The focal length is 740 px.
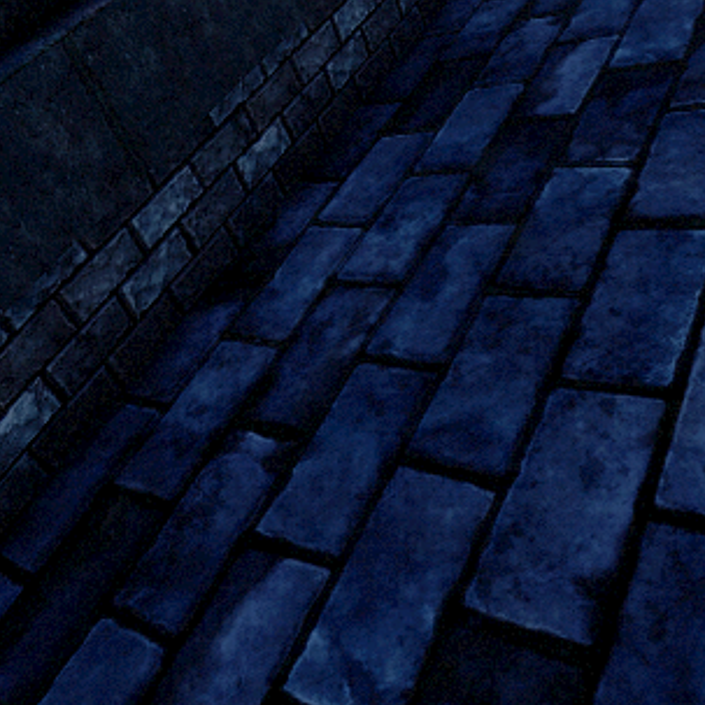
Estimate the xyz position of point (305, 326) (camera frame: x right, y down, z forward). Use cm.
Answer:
(-17, -9, 246)

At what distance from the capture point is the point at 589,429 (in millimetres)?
1803

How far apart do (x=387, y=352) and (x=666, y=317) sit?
732mm

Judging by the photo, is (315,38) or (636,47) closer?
(636,47)

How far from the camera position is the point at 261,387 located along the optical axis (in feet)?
7.60

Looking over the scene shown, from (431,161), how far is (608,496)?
64.6 inches

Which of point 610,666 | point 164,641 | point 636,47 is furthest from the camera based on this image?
point 636,47

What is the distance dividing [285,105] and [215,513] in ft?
6.01

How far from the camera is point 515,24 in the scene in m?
3.59

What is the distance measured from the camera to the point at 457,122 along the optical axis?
10.0 ft

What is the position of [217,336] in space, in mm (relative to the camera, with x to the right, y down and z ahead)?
(-479, -64, 2544)

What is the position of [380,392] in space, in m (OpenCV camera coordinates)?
(0.06, 0.10, 2.10)

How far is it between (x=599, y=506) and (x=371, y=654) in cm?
57

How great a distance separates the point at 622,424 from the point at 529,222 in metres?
0.86

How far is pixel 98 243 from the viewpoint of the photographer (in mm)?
2367

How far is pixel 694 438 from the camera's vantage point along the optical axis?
1.71m

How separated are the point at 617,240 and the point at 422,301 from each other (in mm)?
577

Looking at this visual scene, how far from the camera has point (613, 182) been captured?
2.42 metres

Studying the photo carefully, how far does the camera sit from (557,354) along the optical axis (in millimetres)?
2016

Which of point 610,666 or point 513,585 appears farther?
point 513,585

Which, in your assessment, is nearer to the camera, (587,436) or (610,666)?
(610,666)

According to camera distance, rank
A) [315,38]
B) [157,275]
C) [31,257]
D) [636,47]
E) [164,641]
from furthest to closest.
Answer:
[315,38] → [636,47] → [157,275] → [31,257] → [164,641]

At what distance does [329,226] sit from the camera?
9.20 ft
